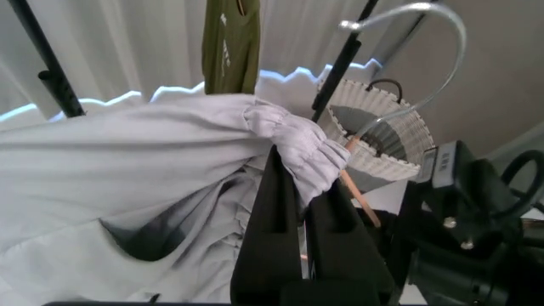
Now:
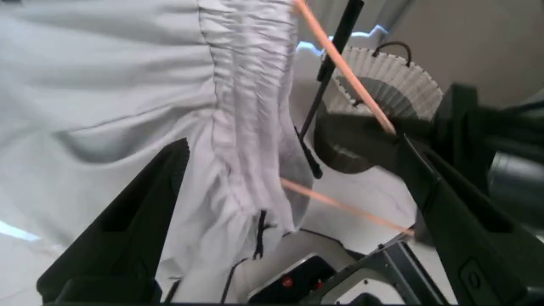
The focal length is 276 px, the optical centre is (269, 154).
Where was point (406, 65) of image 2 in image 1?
[397, 102]
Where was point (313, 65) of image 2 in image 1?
[308, 91]
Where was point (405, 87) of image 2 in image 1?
[394, 121]
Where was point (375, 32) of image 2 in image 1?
[370, 65]
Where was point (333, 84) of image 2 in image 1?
[327, 114]
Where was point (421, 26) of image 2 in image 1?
[413, 65]
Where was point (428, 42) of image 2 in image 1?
[419, 80]
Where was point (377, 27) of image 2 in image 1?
[372, 60]
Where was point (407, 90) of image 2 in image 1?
[396, 125]
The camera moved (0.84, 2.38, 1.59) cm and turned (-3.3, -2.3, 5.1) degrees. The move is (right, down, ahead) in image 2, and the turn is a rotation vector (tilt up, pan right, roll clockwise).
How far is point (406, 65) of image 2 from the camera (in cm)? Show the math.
Same point in image 1: (397, 102)
Lens distortion: small
With the camera's turn undone = (397, 102) rotated by (3.3, 2.3, -5.1) degrees = (407, 72)
Disparity in y = 72 − 65 = 7 px, too small to triangulate
Estimated depth ≈ 109.5 cm
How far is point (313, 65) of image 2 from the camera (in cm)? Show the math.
Same point in image 1: (308, 91)
Lens distortion: small
With the camera's turn undone = (308, 91) rotated by (3.3, 2.3, -5.1) degrees = (313, 70)
Disparity in y = 70 − 65 = 5 px, too small to triangulate
Estimated depth ≈ 167.9 cm
